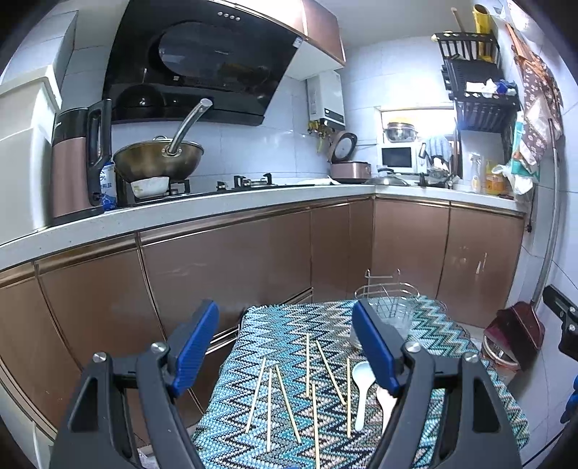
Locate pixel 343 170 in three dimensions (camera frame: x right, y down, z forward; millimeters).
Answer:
(431, -549, 1576)

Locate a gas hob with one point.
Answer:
[249, 182]

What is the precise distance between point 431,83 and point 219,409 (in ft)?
7.059

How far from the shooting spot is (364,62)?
1.395m

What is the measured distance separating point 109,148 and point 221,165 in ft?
2.653

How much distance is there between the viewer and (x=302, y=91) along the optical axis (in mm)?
1418

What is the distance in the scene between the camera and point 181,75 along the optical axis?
1.945 ft

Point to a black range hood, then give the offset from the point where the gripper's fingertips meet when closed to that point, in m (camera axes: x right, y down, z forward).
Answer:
(202,61), offset (-0.331, -0.756, 0.483)

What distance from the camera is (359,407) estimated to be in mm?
286

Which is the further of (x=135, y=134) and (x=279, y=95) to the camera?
(x=279, y=95)

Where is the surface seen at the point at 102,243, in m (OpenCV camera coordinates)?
(-0.365, 0.001, 0.329)

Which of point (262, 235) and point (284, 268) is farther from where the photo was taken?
point (284, 268)

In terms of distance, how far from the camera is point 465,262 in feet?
2.886

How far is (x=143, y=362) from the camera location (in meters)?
0.065

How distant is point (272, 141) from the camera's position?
132.0 cm

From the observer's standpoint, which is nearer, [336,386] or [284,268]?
[336,386]

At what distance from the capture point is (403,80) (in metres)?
1.254

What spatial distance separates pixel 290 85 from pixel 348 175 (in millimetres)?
815

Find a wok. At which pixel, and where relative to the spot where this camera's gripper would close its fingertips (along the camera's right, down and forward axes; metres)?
(157, 159), offset (-0.366, -0.274, 0.392)

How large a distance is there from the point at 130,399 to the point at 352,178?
1.742 meters
